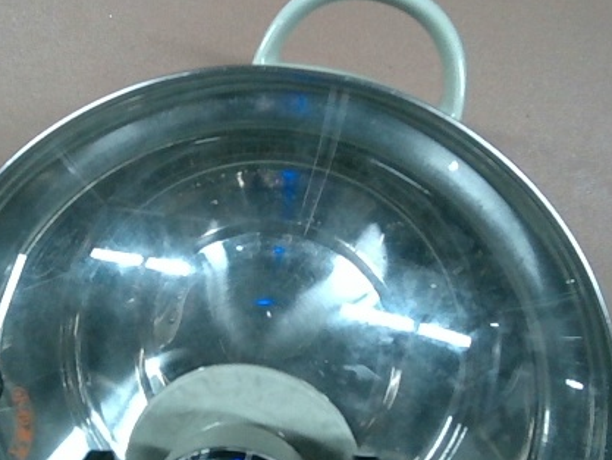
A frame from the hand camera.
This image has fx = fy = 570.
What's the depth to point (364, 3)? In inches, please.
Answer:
12.1
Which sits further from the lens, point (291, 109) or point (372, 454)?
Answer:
point (372, 454)
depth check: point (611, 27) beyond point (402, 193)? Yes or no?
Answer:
yes
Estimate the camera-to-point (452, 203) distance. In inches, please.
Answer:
7.5
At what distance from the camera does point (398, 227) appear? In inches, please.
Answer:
7.9
